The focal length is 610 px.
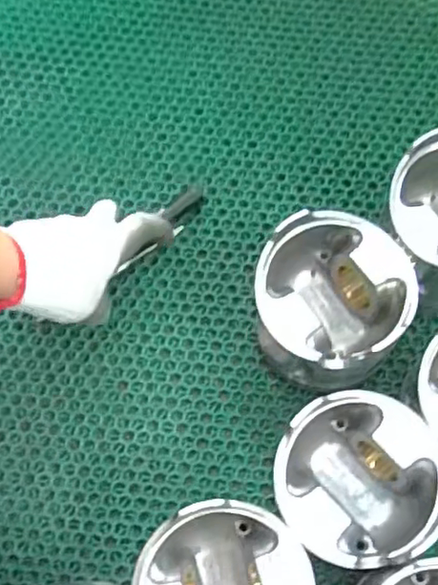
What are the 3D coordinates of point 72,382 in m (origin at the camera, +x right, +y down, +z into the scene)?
(-0.118, 0.074, 0.502)

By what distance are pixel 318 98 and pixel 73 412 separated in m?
0.361

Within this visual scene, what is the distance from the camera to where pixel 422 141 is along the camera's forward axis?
457 millimetres

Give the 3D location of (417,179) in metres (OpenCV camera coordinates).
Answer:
(0.161, -0.090, 0.502)

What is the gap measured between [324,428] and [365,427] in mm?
42

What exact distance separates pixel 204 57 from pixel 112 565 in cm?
46.3

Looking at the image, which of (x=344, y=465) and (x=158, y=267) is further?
(x=158, y=267)

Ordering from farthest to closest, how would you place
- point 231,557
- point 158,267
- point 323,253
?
point 158,267 > point 323,253 > point 231,557

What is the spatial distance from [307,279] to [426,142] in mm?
131

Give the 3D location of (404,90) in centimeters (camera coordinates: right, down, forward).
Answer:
(17.6, -18.8, 59.6)

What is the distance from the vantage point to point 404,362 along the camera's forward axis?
1.612 feet

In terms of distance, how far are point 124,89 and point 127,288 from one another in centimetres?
20.2

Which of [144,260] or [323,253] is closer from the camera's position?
[323,253]

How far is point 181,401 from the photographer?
492 mm

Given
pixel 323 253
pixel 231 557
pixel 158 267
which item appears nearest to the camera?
pixel 231 557

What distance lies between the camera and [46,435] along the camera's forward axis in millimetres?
487

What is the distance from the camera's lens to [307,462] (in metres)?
0.427

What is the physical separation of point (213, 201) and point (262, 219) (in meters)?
0.047

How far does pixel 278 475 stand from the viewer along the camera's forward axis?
0.381 m

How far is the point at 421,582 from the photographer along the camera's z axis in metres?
0.379

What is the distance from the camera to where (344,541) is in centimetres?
36.4

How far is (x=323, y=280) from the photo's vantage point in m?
0.486

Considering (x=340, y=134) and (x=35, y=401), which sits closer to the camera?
(x=35, y=401)
